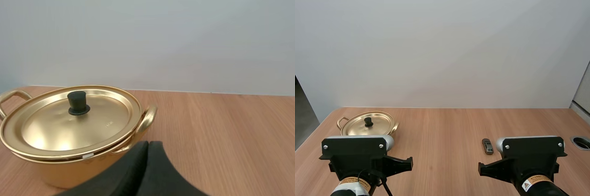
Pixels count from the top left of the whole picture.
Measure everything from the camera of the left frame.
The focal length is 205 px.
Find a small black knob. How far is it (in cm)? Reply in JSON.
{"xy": [78, 102], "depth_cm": 25.8}
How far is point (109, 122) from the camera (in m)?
0.257
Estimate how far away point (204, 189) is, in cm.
26.5
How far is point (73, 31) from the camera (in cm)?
42.9
